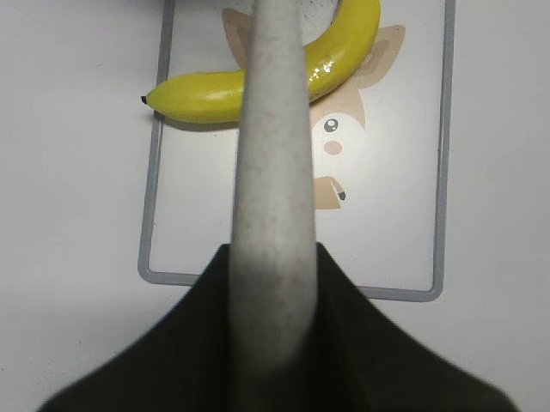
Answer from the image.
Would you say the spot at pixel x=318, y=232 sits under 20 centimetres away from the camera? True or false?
False

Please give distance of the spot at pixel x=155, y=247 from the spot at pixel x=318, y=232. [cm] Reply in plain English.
That's roughly 12.0 centimetres.

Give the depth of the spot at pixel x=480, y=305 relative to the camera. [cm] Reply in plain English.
Roughly 31.6 centimetres.

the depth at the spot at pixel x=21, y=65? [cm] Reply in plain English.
Somewhere near 32.0 centimetres.

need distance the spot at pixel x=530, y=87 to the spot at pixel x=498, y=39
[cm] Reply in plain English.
4.5 centimetres

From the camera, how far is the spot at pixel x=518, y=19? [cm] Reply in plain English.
About 32.7 centimetres from the camera.

